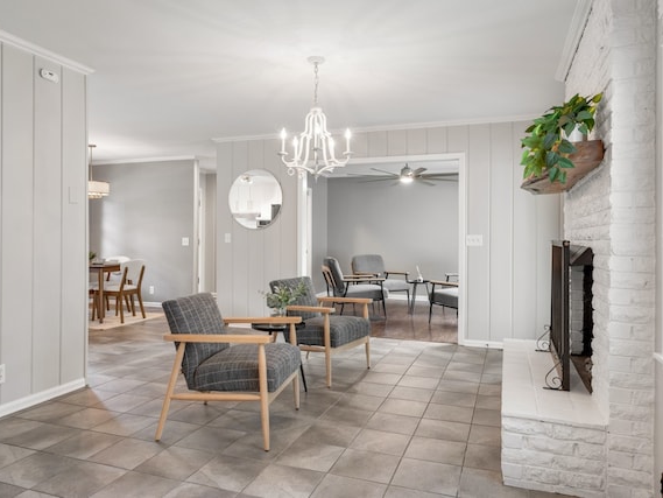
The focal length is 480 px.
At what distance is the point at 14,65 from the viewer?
312cm

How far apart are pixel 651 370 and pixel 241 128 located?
4630mm

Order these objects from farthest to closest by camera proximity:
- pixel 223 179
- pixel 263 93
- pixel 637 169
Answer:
pixel 223 179
pixel 263 93
pixel 637 169

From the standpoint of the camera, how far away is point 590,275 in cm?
255

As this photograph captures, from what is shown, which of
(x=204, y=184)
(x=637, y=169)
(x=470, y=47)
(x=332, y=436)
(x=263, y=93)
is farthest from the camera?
(x=204, y=184)

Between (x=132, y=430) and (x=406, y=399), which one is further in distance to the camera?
(x=406, y=399)

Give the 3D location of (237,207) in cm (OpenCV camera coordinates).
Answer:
(-117, -52, 600)

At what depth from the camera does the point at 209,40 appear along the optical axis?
10.3 feet

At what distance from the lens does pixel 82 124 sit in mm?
3659

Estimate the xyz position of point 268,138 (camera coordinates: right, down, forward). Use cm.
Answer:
(-76, -133, 584)

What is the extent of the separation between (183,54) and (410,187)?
6.11 metres

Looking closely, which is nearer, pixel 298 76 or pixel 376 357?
pixel 298 76

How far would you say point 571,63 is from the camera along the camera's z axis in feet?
11.1

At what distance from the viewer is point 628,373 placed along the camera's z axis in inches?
80.7

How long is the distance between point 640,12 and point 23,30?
3.35 meters

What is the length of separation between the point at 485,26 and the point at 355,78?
3.79 ft

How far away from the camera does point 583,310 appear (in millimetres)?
2677

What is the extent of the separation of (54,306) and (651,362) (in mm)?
3572

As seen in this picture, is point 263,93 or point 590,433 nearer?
point 590,433

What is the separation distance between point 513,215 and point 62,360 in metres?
4.23

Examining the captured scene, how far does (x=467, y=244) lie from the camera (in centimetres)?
511

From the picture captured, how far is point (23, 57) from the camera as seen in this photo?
3188 millimetres

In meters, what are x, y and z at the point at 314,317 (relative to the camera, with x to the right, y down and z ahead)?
(-0.15, 0.60, 4.23)
